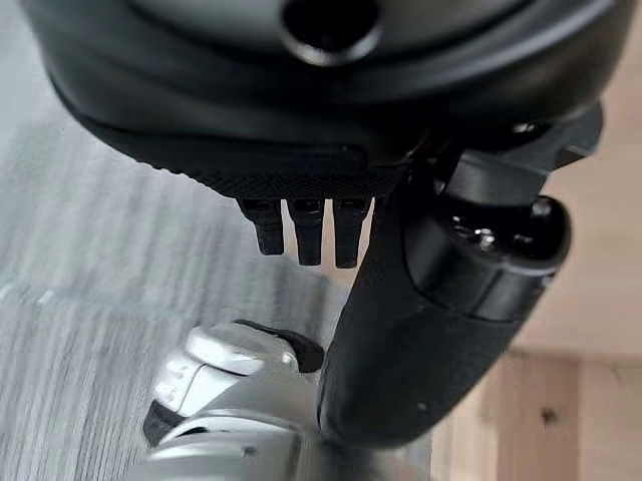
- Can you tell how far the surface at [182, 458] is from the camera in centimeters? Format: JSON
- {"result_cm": 11.0}
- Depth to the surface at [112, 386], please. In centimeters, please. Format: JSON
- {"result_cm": 47.3}
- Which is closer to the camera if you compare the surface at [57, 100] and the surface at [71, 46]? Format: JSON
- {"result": "surface at [71, 46]"}
